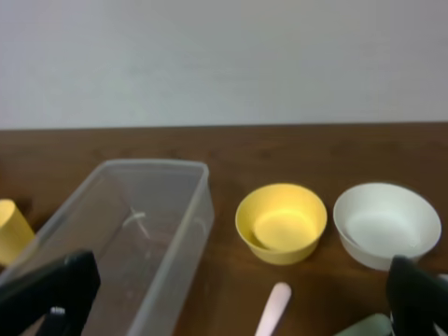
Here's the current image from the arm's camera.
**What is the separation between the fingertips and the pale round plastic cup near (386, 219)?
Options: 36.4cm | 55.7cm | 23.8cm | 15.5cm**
36.4cm

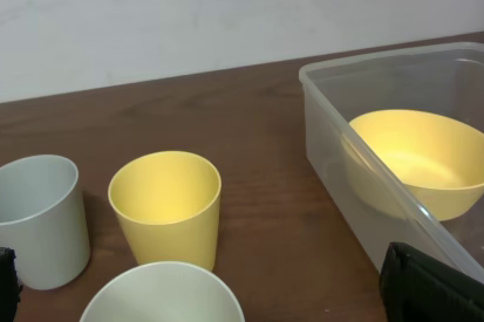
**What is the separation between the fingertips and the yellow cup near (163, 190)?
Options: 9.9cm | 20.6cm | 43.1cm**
20.6cm

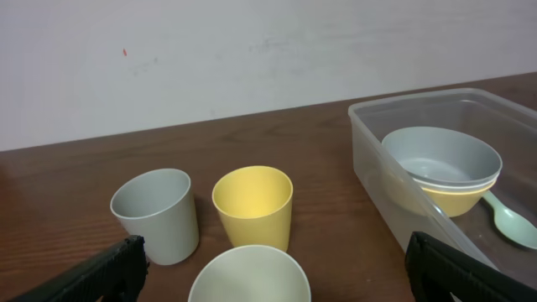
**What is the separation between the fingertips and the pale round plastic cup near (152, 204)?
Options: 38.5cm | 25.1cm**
25.1cm

